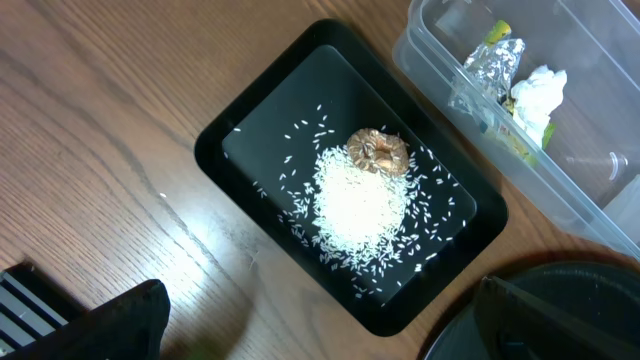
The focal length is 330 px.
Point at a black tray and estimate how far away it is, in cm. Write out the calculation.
Location: (216, 150)
Opposite edges: (257, 79), (455, 277)
Apparent size = √((455 − 257)² + (277 − 79)²) = 280 px
Real size ≈ 28.0 cm
Depth = focal length × real size ÷ apparent size = 330 × 28.0 ÷ 280 = 33.0 cm
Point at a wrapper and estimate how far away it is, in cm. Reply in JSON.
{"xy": [540, 94], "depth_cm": 32.1}
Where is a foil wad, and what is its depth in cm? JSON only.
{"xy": [496, 65], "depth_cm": 32.1}
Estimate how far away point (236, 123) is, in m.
0.33
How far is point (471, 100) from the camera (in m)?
0.28
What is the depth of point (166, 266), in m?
0.34
